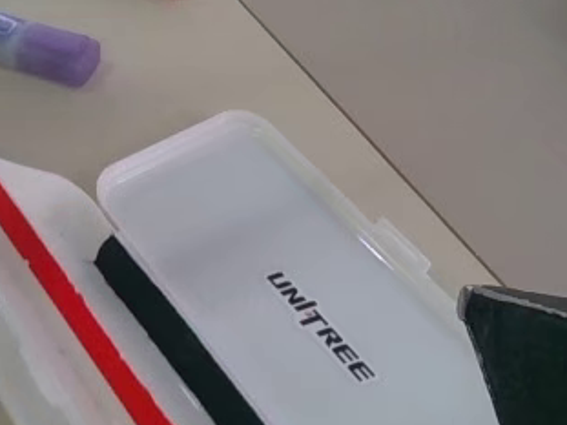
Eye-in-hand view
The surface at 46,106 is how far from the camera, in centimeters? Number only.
31.6
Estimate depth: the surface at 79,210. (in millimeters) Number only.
274
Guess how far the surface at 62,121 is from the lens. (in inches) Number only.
12.3
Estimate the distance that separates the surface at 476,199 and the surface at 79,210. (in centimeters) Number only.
17.2
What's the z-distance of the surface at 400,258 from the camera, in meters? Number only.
0.297
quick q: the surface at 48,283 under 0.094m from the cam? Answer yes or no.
no
